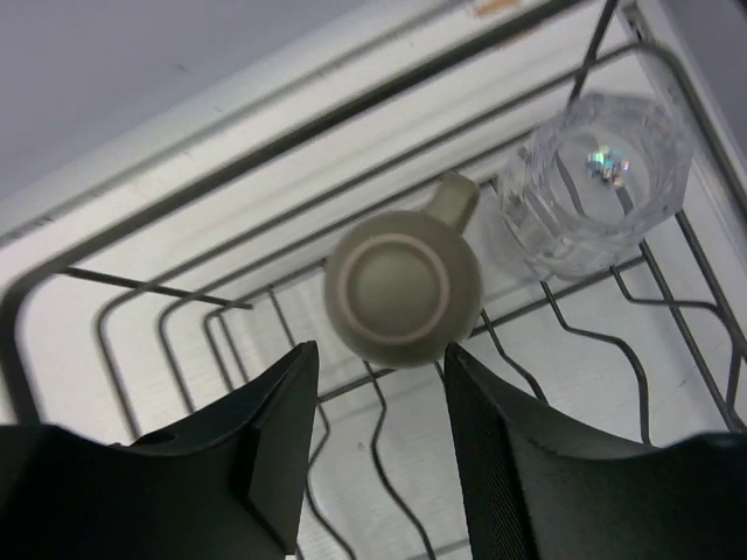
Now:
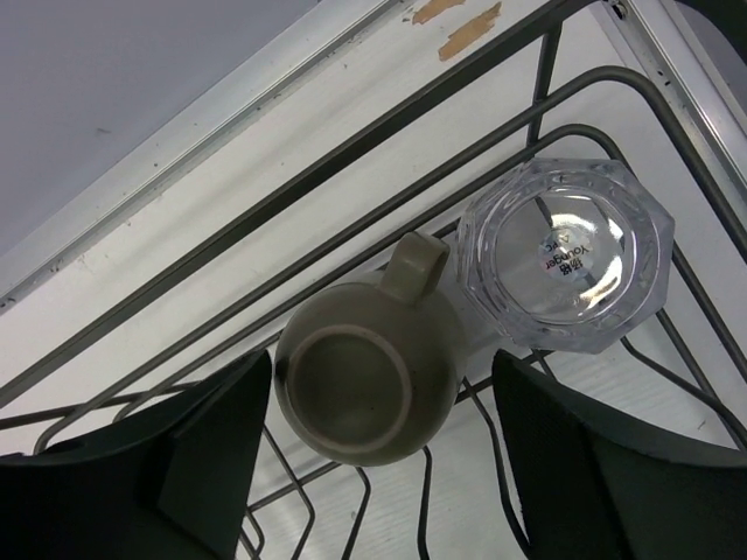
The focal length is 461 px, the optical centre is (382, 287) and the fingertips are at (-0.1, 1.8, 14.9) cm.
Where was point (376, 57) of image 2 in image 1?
[439, 40]
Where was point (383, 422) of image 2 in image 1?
[423, 317]
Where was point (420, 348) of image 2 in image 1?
[457, 261]
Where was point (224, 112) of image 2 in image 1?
[288, 74]
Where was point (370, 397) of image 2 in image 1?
[413, 296]
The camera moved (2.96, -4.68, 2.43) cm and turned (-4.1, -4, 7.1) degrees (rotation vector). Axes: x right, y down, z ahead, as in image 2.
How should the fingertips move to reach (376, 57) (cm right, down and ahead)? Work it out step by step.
In image 1: (439, 40)
Lens distortion: small
With the camera's turn undone = (439, 40) rotated by (4.1, 4, -7.1) degrees = (440, -14)
Parallax in y = -14 - 57 = -71 px
Pixels from centre = -14 - 287 = -301 px
Depth = (focal length · move down - pixels from centre · move ahead) / parallax = (461 · (-4.68) - (-301) · 2.43) / (-71) = (-2157.48 - (-731.43)) / (-71) = -1426.05 / (-71) = 20.1 cm
Right of the camera = (x - centre x) · depth / focal length = (376 - 382) · 20.1 / 461 = -0.3 cm
Down from the camera = (y - centre y) · depth / focal length = (57 - 287) · 20.1 / 461 = -10.0 cm
Offset = (right, down, depth) - fingertips = (-0.3, -10.0, 20.1) - (-0.1, 1.8, 14.9) = (-0.2, -11.8, 5.2) cm
Between the fingers? no
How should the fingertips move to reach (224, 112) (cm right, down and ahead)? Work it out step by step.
In image 1: (288, 74)
Lens distortion: small
With the camera's turn undone = (288, 74) rotated by (4.1, 4, -7.1) degrees = (290, 48)
Parallax in x = 290 - 224 = 66 px
Pixels from centre = 290 - 382 = -92 px
Depth = (focal length · move right - pixels from centre · move ahead) / parallax = (461 · 2.96 - (-92) · 2.43) / 66 = (1364.56 - (-223.56)) / 66 = 1588.12 / 66 = 24.1 cm
Right of the camera ≈ -8.4 cm
Down from the camera ≈ -9.3 cm
Offset = (right, down, depth) - fingertips = (-8.4, -9.3, 24.1) - (-0.1, 1.8, 14.9) = (-8.3, -11.1, 9.2) cm
Between the fingers? no
